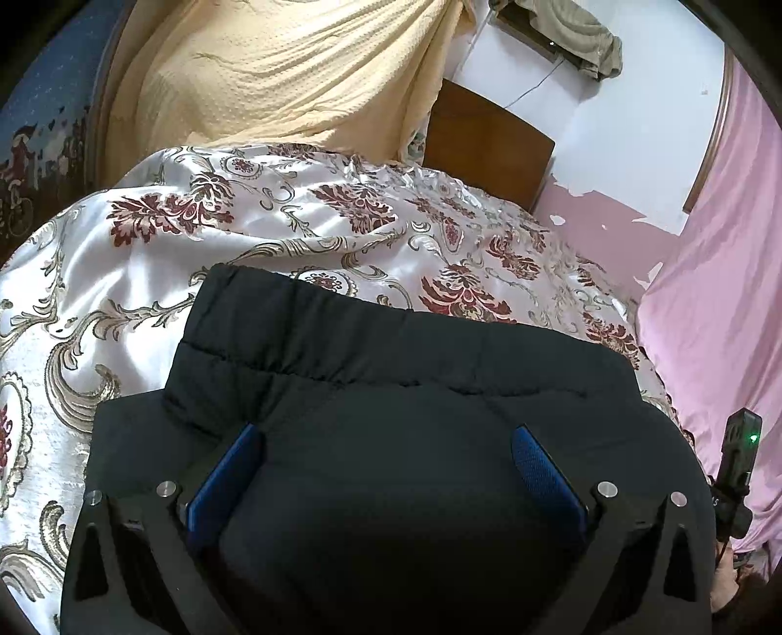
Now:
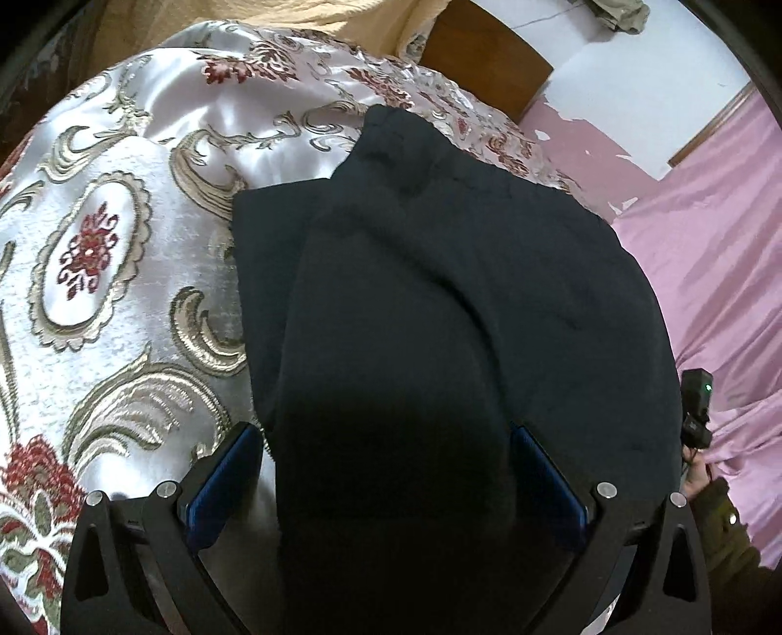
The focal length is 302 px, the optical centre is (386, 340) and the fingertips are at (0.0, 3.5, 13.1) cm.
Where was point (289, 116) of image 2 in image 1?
[205, 272]
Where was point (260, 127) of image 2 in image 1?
[170, 292]
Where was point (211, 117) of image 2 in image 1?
[118, 287]
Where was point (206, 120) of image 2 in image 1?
[109, 293]
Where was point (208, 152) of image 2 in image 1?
[88, 346]
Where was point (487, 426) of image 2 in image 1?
out of view
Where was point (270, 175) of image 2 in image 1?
[155, 364]
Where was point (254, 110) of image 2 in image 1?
[167, 270]
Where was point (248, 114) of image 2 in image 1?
[160, 275]
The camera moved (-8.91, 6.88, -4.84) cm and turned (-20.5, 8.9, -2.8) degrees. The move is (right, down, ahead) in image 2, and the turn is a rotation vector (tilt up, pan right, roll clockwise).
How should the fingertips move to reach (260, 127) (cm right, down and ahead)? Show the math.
Match in image 1: (170, 292)
Lens distortion: too large to triangulate
Depth ≈ 18.4 cm
Right of the camera ≈ -10.2 cm
Down from the camera ≈ -17.3 cm
From the fingertips = (right, down, depth) - fingertips = (-10.2, -17.3, 18.4) - (0.0, 3.5, 13.1) = (-10.2, -20.8, 5.3) cm
Between the fingers? no
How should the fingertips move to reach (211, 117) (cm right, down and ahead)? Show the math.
Match in image 1: (118, 287)
Lens distortion: too large to triangulate
Depth ≈ 14.5 cm
Right of the camera ≈ -12.7 cm
Down from the camera ≈ -16.2 cm
From the fingertips = (right, down, depth) - fingertips = (-12.7, -16.2, 14.5) - (0.0, 3.5, 13.1) = (-12.7, -19.7, 1.4) cm
Between the fingers? no
